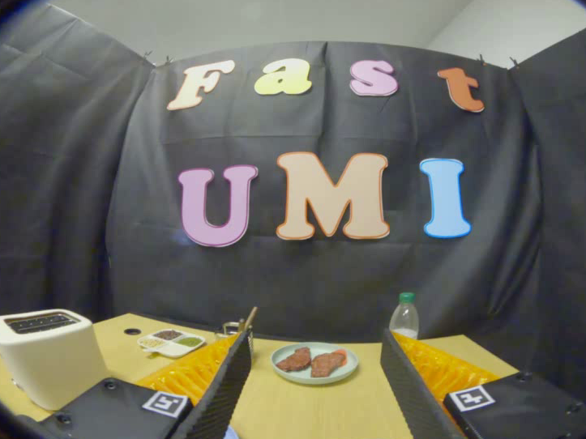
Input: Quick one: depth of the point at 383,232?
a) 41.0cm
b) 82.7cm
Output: b
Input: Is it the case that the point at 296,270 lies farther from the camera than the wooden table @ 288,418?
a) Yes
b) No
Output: a
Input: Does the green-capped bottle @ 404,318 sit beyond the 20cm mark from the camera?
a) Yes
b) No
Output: a
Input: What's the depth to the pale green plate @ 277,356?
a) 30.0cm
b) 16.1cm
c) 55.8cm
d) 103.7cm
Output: c
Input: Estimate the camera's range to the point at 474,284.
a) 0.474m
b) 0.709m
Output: b
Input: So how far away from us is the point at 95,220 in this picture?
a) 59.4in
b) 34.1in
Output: b
